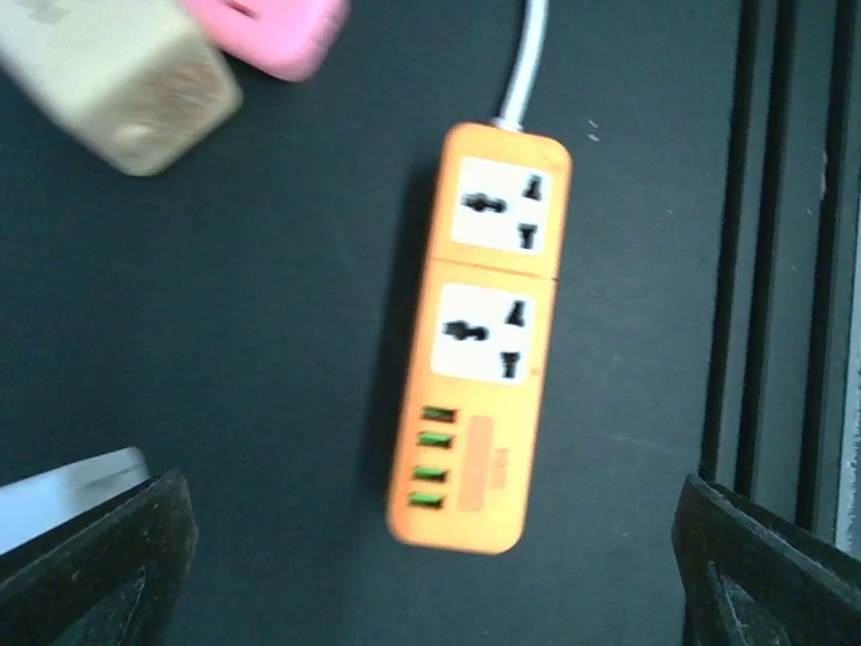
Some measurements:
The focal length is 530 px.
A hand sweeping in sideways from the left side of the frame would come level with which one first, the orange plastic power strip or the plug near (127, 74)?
the plug
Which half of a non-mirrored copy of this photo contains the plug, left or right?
left
